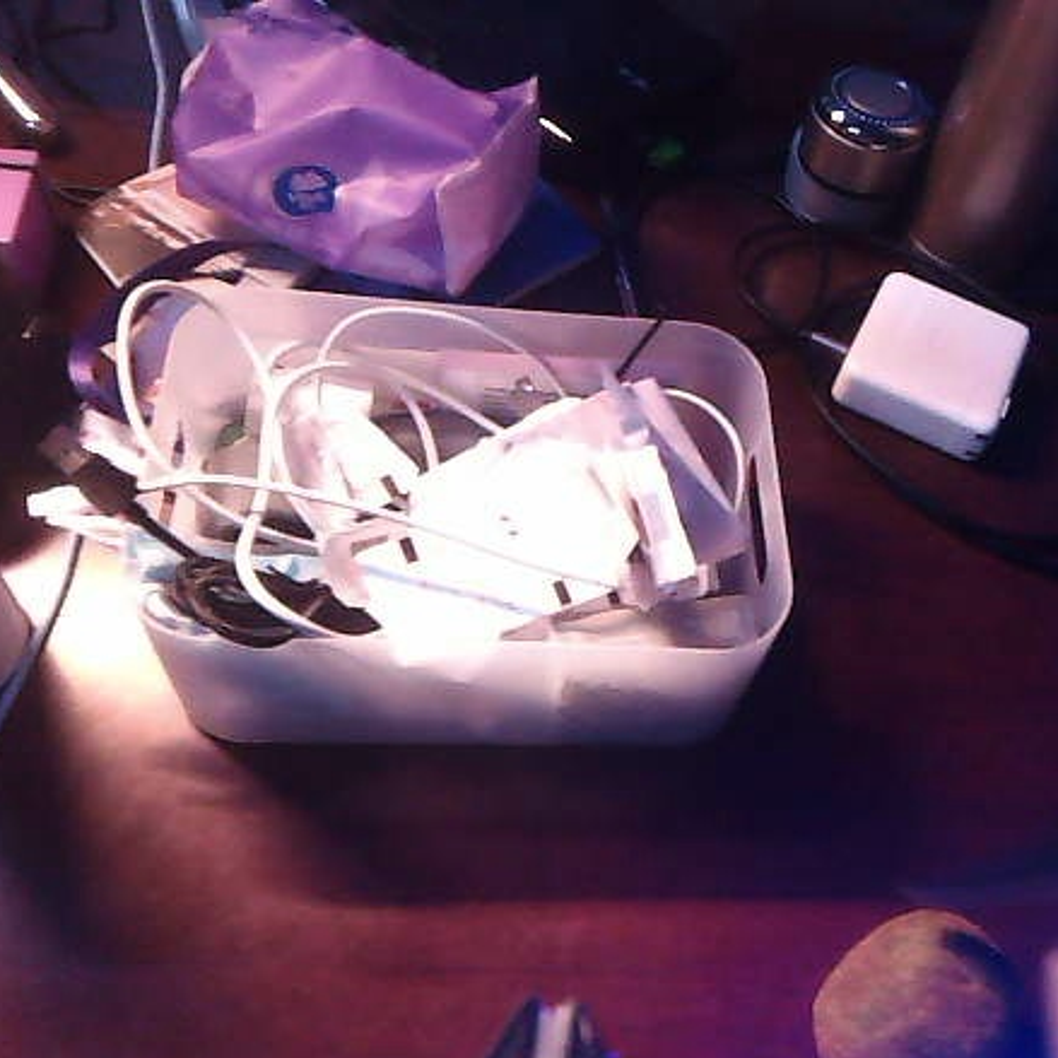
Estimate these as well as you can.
Question: Does the white charger fit in 0.04 m of space side to side?
Answer: no

Question: Could you estimate how far the purple bag is from the camera? Tell me briefly.
Answer: 0.471 m from the camera.

